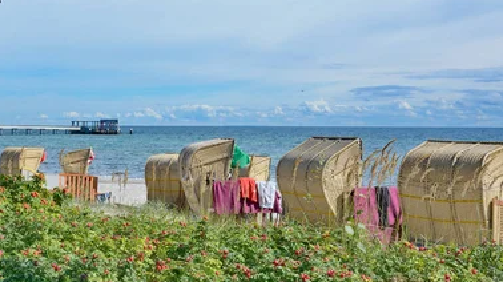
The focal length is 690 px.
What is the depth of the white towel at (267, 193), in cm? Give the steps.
Edge pixels: (266, 180), (266, 209)
Physical span ≈ 39.7 cm
Span in the image = 209 − 180 = 29 px
Depth = focal length × physical span ÷ span in the image = 690 × 39.7 ÷ 29 = 944.6 cm
